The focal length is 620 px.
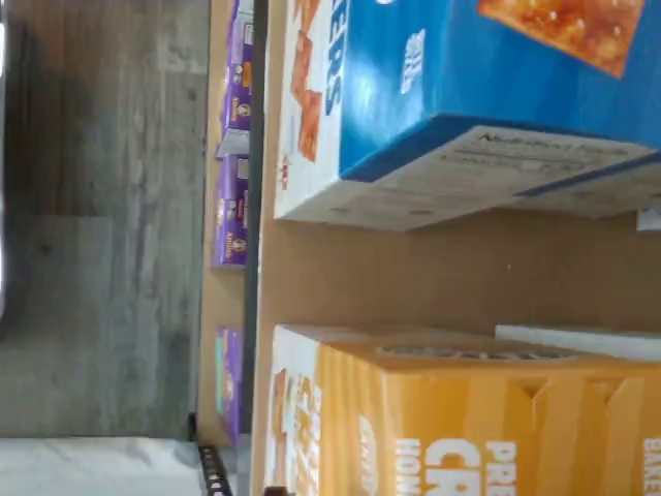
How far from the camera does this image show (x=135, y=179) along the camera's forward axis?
3.326 ft

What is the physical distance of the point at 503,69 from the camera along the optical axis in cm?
12.7

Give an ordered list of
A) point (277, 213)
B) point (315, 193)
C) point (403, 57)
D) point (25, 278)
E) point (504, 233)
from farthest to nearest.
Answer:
point (25, 278), point (504, 233), point (277, 213), point (315, 193), point (403, 57)

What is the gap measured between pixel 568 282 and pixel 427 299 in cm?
9.3

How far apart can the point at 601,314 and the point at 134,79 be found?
0.871 m

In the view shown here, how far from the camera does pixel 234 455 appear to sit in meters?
0.964

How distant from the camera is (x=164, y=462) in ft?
3.049

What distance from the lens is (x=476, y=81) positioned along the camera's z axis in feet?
0.417

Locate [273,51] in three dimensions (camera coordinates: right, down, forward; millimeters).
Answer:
(-36, -112, 336)

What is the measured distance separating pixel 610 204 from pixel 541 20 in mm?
229

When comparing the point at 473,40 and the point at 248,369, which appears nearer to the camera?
the point at 473,40

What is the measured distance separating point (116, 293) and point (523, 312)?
781 millimetres

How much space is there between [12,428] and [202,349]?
30.4 cm

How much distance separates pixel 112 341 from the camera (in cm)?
99.0

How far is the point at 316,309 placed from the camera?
1.097 feet

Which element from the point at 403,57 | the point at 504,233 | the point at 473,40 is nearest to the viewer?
the point at 473,40

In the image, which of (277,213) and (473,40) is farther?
(277,213)

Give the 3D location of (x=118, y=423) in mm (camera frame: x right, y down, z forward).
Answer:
(-348, 257, 986)

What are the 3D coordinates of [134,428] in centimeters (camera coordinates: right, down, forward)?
(-32.4, 26.7, 99.2)

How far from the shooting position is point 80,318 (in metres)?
0.980

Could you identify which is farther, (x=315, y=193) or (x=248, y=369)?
(x=248, y=369)

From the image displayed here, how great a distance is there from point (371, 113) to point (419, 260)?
0.615 feet

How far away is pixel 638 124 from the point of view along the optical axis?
0.133m
